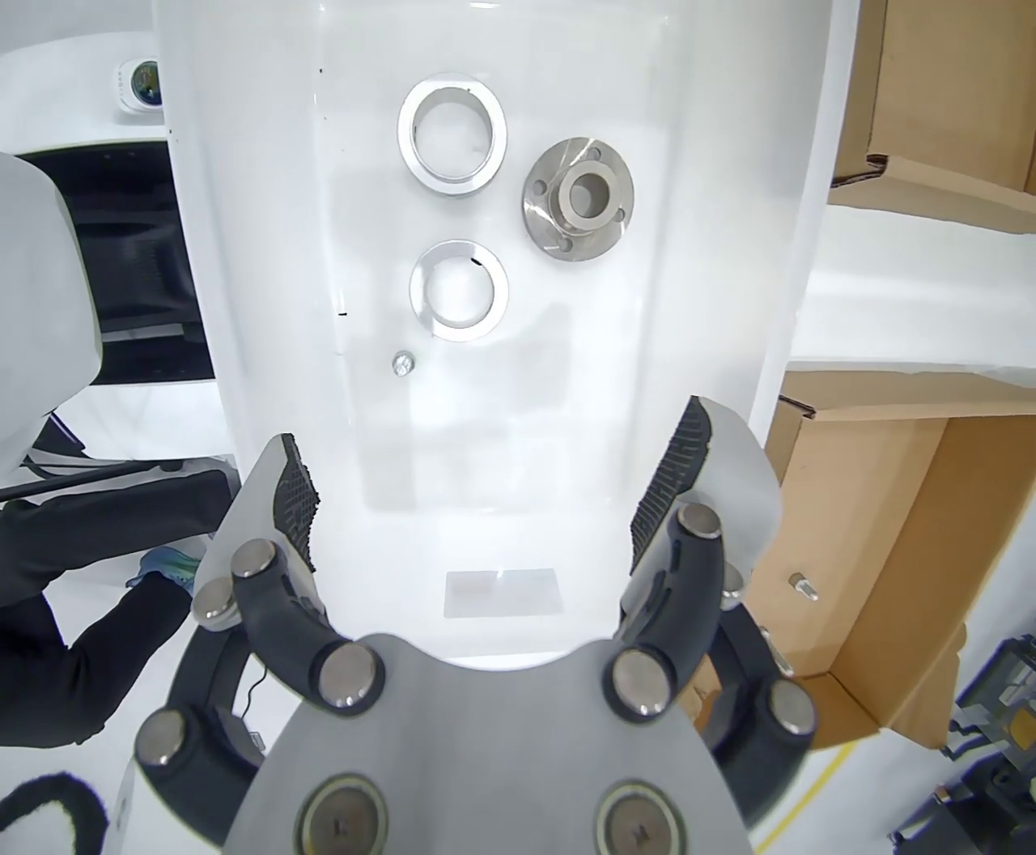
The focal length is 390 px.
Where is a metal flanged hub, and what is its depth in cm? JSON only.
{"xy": [577, 194], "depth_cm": 18.1}
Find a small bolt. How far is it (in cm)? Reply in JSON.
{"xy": [405, 360], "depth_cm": 21.6}
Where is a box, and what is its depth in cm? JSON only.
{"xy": [908, 479], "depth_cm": 28.2}
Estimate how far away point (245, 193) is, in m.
0.184
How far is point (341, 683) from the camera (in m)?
0.055
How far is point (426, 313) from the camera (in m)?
0.202
